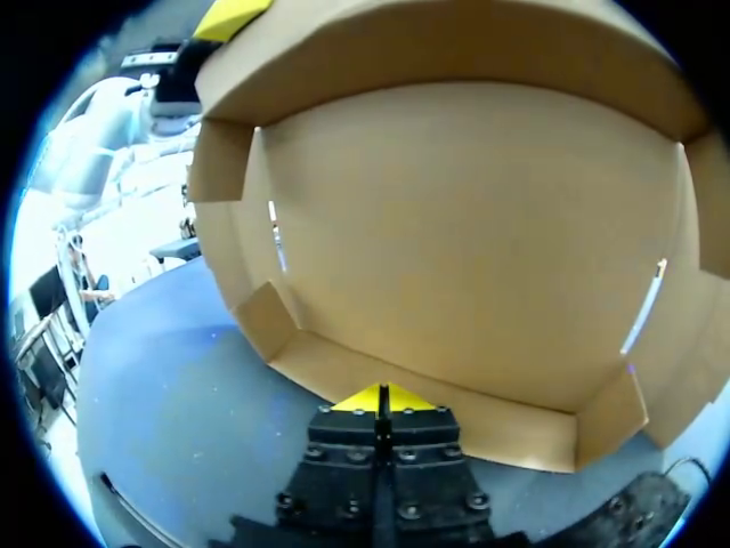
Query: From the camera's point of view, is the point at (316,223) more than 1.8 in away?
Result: Yep
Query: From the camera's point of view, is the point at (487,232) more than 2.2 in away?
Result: Yep
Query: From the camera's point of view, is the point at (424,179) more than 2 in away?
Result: Yep
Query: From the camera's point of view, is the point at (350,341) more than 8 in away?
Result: Nope
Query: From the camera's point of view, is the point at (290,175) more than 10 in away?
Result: Nope
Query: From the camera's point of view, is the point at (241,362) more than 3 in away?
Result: Yep
